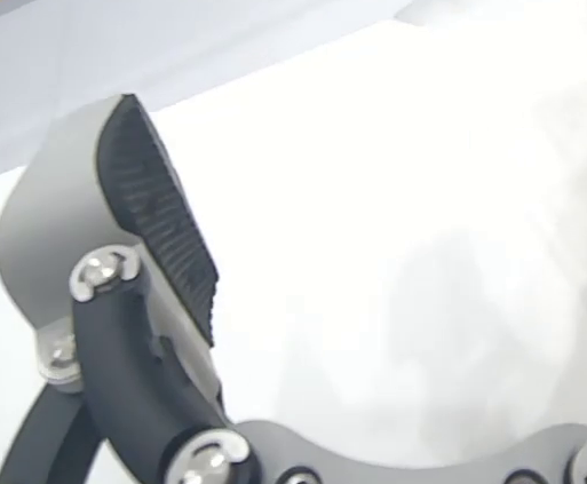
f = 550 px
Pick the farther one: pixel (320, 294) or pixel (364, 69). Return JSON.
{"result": "pixel (364, 69)"}
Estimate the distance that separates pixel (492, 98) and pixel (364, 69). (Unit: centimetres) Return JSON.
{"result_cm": 7.6}
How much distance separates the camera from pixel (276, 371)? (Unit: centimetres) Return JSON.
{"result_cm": 23.7}
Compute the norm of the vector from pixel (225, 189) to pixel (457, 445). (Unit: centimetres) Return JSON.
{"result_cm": 16.2}
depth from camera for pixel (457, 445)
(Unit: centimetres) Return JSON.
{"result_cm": 19.5}
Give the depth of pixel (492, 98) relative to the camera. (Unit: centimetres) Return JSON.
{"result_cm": 24.5}
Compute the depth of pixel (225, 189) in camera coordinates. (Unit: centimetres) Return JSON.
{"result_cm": 29.1}
